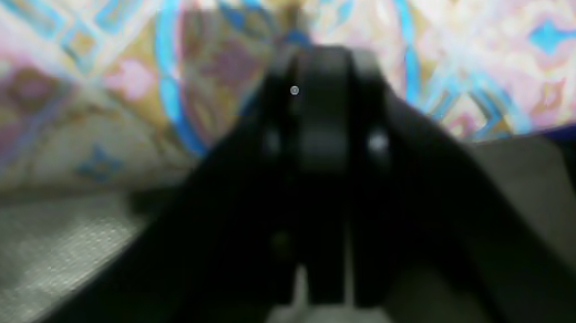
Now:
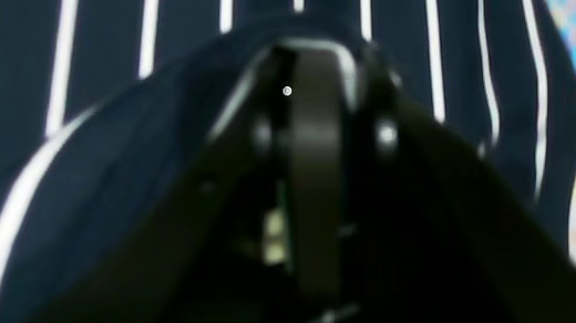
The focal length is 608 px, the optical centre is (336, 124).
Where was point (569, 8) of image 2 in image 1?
out of view
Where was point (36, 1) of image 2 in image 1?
out of view
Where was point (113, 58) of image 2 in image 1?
out of view
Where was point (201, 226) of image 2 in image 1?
on the gripper
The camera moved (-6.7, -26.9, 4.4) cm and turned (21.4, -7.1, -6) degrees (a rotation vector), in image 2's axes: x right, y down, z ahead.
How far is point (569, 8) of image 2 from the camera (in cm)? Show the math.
Match in image 1: out of view, so can't triangulate
Depth ≈ 28.3 cm
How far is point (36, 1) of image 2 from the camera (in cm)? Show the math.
Match in image 1: out of view, so can't triangulate
Depth ≈ 20.4 cm
